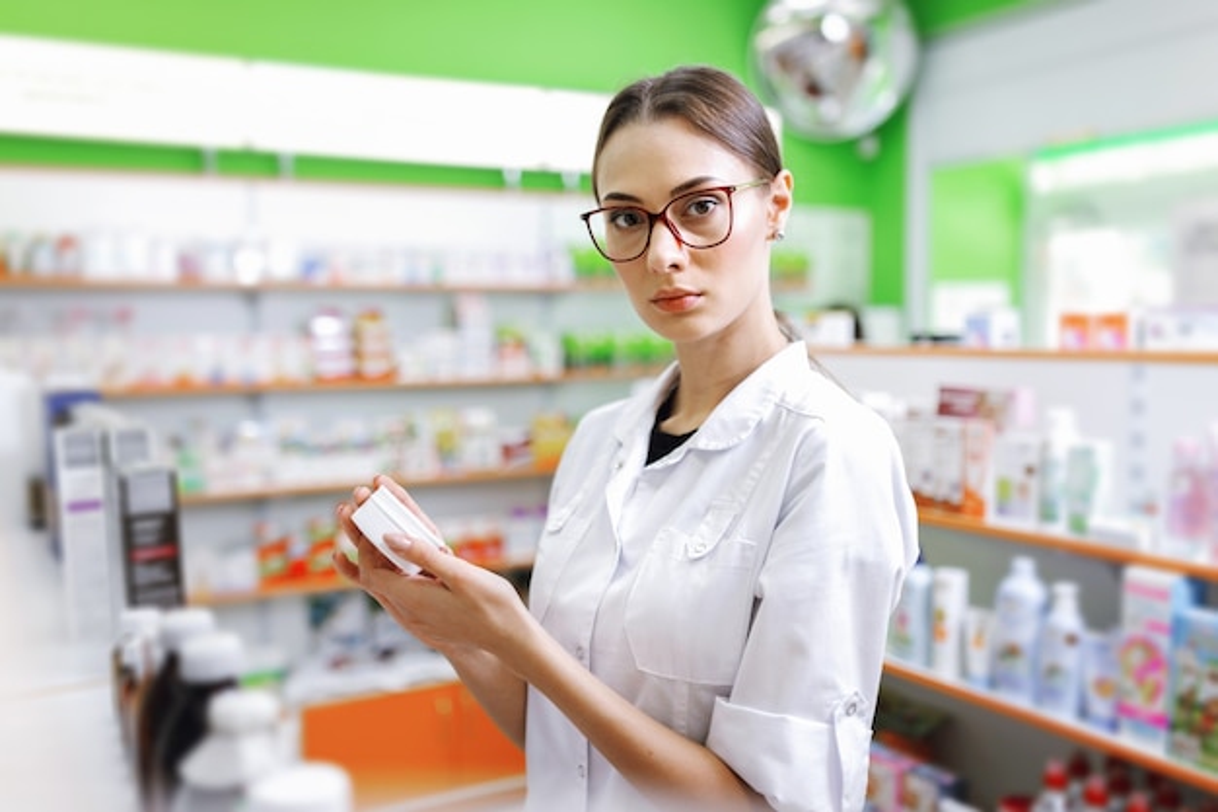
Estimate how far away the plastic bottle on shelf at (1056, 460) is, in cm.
277.3
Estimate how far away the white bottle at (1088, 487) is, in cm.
268.9
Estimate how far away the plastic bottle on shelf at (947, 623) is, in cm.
302.5
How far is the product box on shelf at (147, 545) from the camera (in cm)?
182.7
